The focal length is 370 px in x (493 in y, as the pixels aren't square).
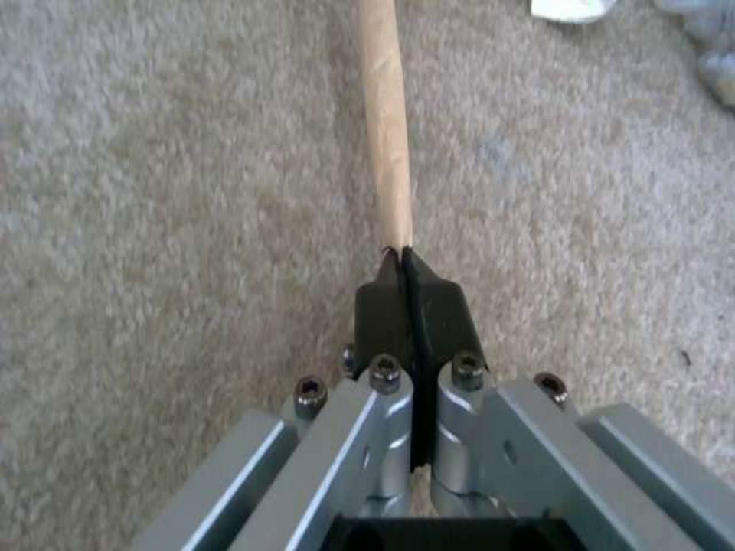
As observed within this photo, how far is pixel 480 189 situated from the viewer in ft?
0.595

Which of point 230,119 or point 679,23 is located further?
point 679,23

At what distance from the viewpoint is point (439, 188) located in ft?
0.571

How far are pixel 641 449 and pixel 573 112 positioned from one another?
195 mm

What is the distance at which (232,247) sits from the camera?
140 millimetres

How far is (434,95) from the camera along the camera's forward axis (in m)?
0.192

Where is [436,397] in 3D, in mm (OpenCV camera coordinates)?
(17, 24, 94)

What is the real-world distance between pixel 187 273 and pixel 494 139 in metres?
0.155

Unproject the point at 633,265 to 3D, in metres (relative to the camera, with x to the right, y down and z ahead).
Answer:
(0.140, -0.003, 0.194)

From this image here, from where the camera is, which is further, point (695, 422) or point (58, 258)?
point (695, 422)

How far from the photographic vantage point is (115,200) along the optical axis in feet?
0.434

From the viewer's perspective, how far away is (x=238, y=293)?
13.5 centimetres

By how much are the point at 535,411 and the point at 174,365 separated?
109 mm

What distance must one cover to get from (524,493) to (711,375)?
17.5 cm

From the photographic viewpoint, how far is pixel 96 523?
0.345 feet

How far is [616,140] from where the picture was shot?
223 millimetres

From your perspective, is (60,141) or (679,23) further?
(679,23)
